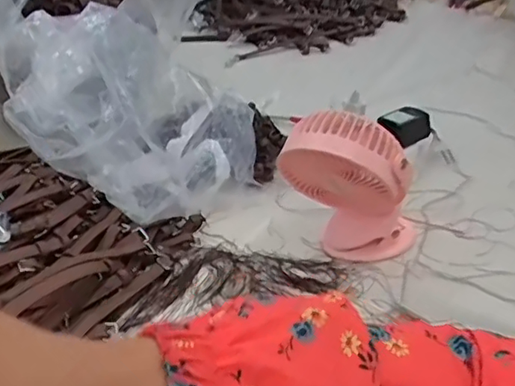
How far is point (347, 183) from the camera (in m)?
0.60
